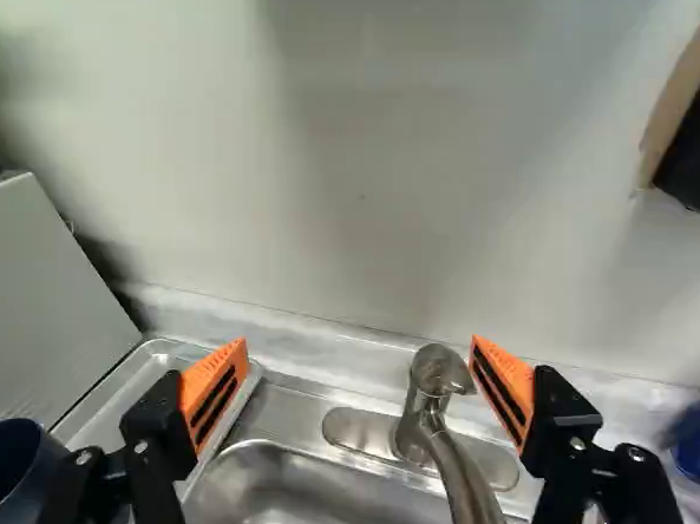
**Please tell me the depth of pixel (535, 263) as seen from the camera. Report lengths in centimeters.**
29.7 cm

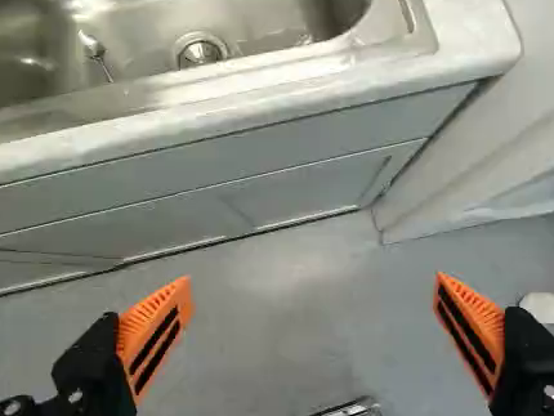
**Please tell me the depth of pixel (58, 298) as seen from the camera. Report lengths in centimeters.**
124.1 cm

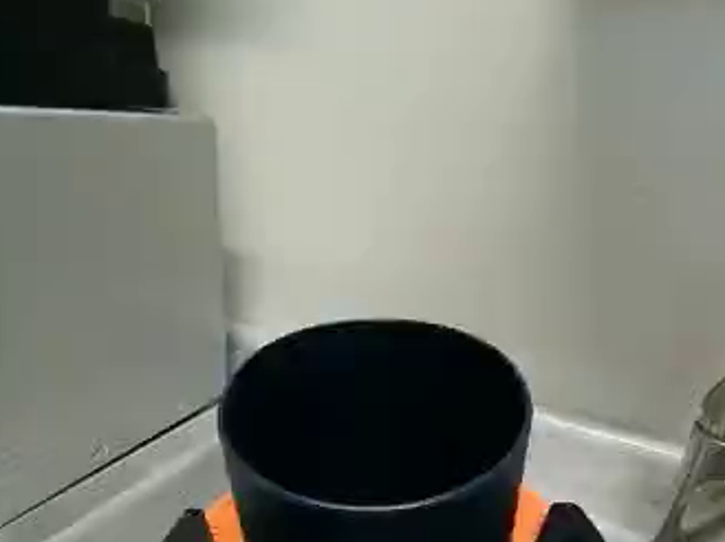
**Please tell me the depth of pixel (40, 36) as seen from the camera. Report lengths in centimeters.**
41.8 cm

